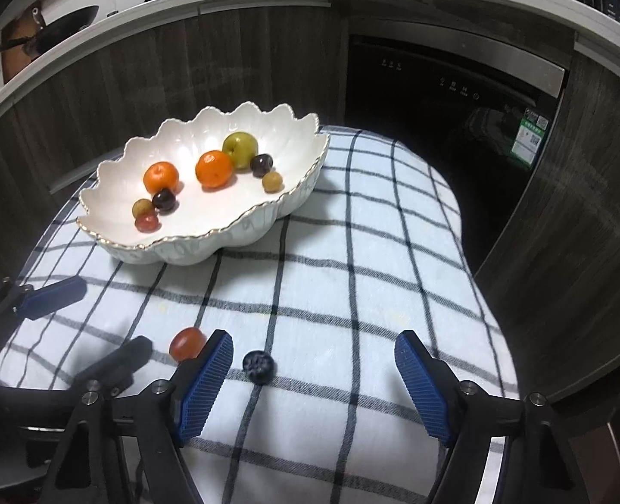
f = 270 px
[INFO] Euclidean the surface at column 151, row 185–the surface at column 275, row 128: 0.174 m.
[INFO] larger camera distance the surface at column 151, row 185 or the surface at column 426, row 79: The surface at column 426, row 79.
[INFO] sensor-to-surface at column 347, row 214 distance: 0.265 m.
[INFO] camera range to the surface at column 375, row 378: 0.153 m.
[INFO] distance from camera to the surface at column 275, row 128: 0.322 m.
